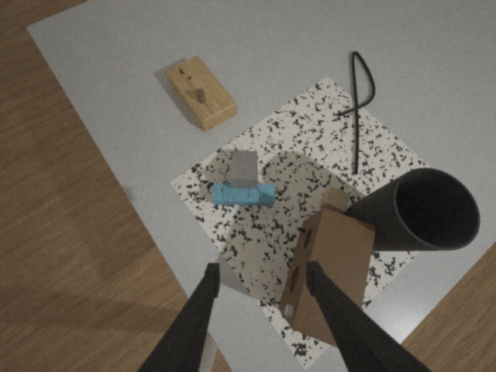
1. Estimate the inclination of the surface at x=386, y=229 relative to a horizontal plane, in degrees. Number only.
89
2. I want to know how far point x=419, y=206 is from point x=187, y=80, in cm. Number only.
47.2
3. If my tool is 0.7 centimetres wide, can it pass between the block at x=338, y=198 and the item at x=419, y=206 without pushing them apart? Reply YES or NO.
YES
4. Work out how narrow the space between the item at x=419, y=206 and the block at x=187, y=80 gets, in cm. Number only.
29.0
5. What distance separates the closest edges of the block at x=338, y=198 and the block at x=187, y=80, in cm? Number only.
24.1
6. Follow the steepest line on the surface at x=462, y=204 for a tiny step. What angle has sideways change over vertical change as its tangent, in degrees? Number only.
1
